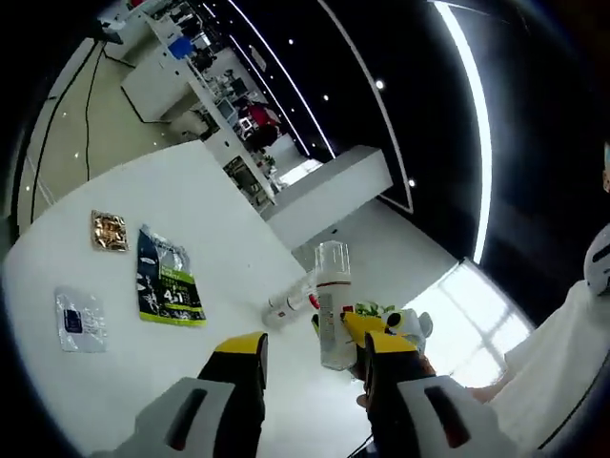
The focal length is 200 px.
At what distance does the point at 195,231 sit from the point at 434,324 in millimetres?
2723

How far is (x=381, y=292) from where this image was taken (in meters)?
2.758

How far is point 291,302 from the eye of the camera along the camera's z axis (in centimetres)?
45.4

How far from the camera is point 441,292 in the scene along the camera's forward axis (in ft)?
7.682

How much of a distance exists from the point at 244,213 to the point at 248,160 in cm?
196.6

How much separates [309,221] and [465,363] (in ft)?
9.773

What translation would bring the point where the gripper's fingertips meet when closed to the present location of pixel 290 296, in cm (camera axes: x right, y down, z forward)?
(-5.4, 7.7, 34.1)

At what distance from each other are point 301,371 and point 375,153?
120.89 inches

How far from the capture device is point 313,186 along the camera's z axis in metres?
2.890

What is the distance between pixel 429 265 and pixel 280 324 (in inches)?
112.41

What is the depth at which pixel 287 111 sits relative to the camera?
15.729 feet

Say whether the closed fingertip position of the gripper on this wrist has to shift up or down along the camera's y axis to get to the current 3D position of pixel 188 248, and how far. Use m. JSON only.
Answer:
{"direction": "up", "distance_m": 0.038}

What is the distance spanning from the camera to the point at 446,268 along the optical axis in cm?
249.1

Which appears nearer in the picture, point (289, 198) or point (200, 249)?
point (200, 249)

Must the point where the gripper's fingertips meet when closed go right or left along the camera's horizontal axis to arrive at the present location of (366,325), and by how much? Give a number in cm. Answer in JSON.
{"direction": "right", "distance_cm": 4.7}

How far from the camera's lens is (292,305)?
0.452m

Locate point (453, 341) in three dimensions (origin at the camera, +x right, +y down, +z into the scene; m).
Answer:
(1.726, 1.223, 1.838)

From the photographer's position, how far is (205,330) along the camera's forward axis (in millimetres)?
259

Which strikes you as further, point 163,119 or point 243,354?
point 163,119

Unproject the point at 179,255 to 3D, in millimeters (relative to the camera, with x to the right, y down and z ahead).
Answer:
(-242, 23, 304)

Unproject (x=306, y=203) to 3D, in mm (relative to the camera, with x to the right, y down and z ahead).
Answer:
(-111, -560, 2888)

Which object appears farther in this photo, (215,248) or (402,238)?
(402,238)

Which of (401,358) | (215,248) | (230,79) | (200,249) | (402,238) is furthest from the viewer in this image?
(230,79)

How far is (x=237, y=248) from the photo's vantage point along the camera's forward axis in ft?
1.902

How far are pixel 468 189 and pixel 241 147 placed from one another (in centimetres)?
314.7

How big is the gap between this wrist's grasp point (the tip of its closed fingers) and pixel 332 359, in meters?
0.059

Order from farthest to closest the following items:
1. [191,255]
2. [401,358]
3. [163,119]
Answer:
[163,119] → [191,255] → [401,358]
